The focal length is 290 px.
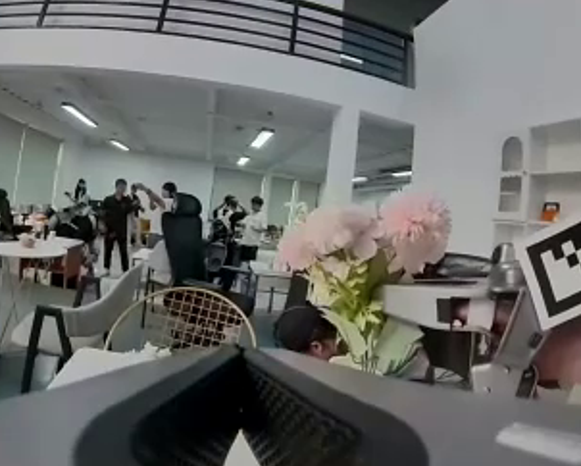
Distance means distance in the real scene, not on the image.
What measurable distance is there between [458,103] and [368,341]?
325.8cm

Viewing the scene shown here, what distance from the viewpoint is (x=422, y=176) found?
10.399 ft

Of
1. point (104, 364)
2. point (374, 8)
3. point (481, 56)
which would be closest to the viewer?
point (104, 364)

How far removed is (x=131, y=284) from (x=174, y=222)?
77.5cm

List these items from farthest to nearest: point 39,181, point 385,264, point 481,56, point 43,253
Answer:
point 39,181
point 481,56
point 43,253
point 385,264

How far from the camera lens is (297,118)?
4.039 meters

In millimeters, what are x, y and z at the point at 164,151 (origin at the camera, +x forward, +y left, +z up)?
(5990, 2828, 1858)

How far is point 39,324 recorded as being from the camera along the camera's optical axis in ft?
2.753

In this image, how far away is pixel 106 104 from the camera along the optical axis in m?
3.823

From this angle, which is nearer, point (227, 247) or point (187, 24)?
point (187, 24)

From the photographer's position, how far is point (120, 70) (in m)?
2.445

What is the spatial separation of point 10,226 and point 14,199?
811 millimetres

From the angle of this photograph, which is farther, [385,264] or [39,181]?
[39,181]

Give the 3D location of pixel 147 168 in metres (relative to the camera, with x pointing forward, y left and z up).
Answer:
(6.026, 3.272, 1.477)

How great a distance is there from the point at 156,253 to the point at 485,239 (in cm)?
271.7

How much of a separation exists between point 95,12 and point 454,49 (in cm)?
414.0

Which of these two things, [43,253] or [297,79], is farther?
[297,79]

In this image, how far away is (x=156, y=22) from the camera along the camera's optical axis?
259.0 centimetres

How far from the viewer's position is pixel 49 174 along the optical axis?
17.722 ft

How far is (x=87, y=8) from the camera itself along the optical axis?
2321 millimetres

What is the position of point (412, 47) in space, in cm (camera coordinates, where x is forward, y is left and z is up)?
(344.5, -174.0, 244.4)

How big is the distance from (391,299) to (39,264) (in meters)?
3.785

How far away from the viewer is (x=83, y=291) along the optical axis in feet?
4.393
